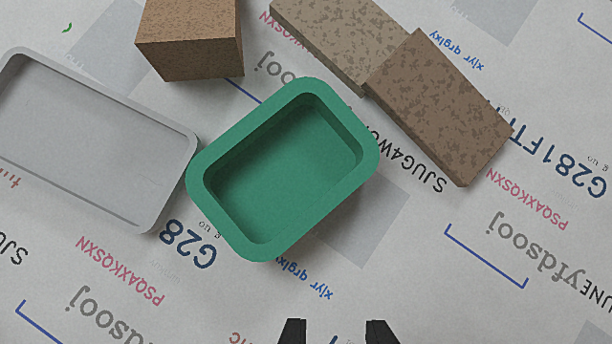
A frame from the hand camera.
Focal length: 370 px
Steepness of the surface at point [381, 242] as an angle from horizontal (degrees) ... 0 degrees
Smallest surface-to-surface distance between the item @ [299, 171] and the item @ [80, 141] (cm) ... 0.5 cm
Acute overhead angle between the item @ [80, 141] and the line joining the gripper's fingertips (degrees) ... 25 degrees
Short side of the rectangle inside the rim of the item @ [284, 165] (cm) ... 4.4 cm
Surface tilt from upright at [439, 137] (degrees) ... 81 degrees
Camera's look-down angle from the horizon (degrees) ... 81 degrees
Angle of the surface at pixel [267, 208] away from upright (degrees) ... 90 degrees
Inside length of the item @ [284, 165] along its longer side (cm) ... 6.8 cm
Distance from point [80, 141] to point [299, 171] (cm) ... 11.3 cm
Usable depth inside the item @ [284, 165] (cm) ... 1.8 cm
